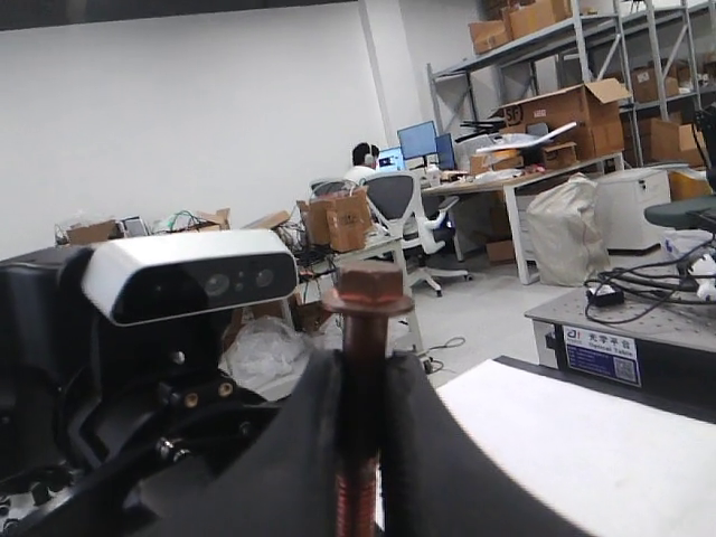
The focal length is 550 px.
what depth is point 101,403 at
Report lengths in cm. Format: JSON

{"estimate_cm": 20.4}

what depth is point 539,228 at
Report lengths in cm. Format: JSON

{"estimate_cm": 366.9}

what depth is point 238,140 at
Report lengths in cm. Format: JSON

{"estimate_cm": 446.0}

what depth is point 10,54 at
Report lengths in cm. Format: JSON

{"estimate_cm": 358.8}

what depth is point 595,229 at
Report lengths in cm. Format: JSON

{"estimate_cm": 356.6}

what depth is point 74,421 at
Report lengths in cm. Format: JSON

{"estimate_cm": 21.3}

